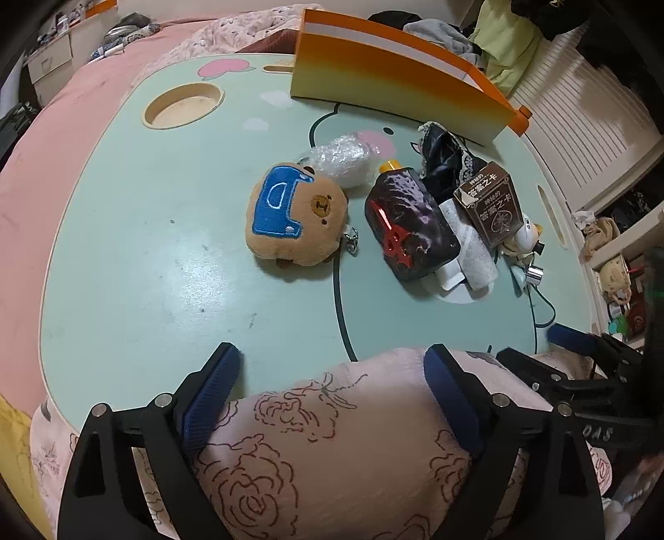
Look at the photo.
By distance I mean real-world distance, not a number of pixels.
Q1. Could you work out the distance between the point at [367, 161] and the point at [229, 91]? No need to be exact.
A1. Close to 160 mm.

Q2. Could you work out the distance between the point at [253, 352] and the point at [238, 388]? No need to be exact.
A2. Close to 20 mm.

Q3. Could you work out the distance between the point at [487, 406] and the point at [269, 426]? No need to be exact.
A3. Close to 77 mm.

